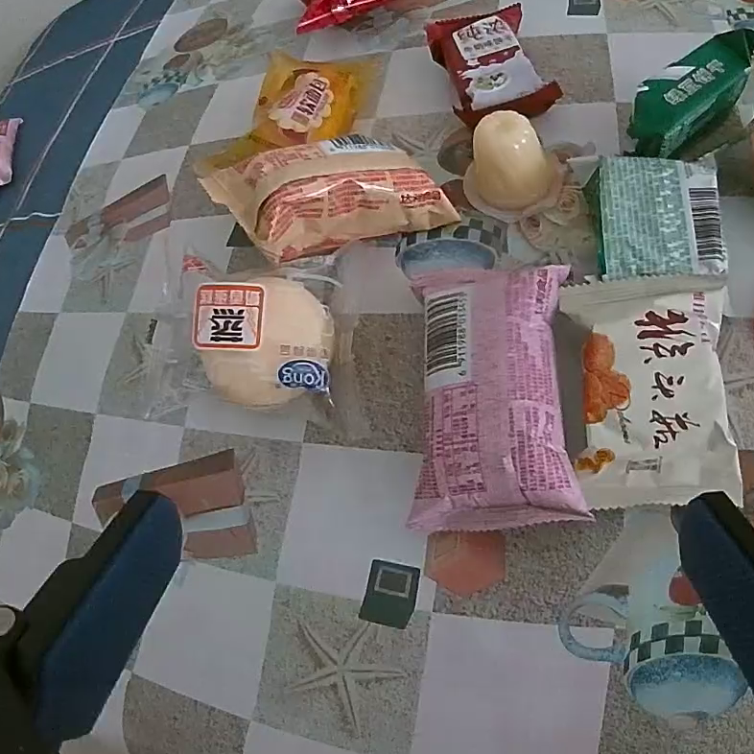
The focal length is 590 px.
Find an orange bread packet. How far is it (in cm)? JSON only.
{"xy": [335, 197], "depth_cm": 23.4}
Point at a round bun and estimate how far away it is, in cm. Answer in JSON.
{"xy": [271, 341], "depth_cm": 22.0}
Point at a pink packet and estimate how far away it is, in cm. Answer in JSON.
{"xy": [495, 398], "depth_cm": 19.0}
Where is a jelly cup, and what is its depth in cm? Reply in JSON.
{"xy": [509, 158], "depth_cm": 24.2}
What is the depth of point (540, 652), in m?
0.181
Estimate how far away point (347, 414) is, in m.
0.243
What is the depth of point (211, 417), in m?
0.260
